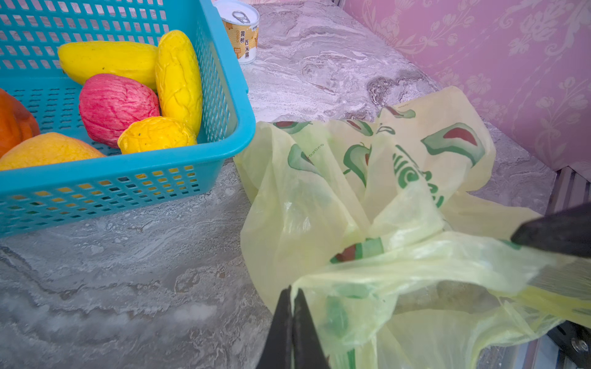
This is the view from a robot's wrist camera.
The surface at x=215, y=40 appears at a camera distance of 20.1 cm.
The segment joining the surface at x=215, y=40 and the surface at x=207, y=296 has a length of 22.4 cm.
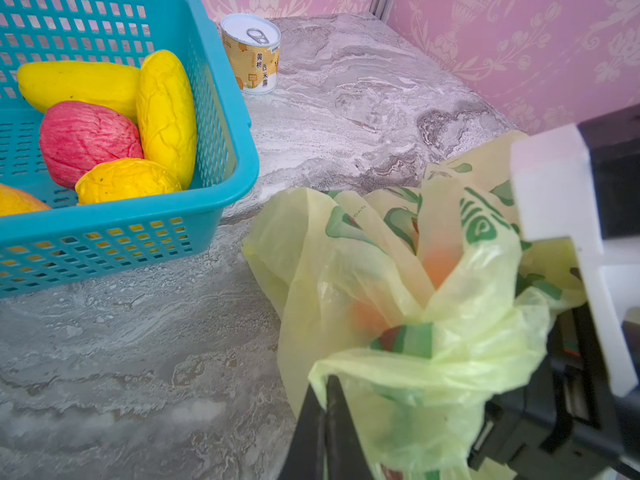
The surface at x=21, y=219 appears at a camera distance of 12.8 cm.
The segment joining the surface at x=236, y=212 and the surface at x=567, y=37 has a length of 63.0 cm.
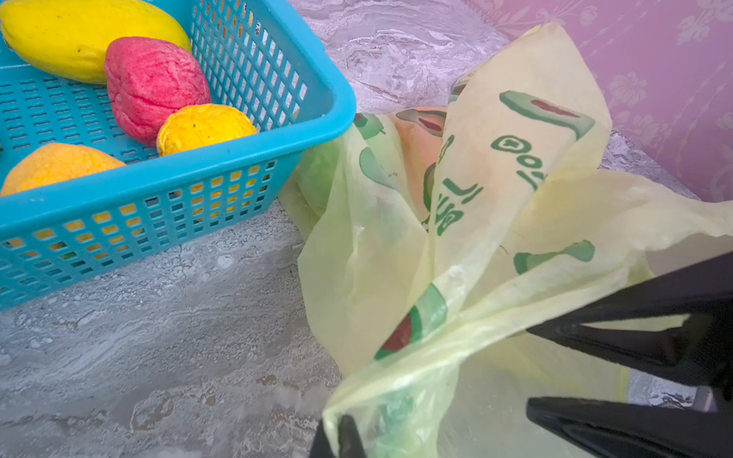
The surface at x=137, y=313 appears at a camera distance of 18.6 cm.
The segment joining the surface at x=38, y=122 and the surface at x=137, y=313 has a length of 16.5 cm.
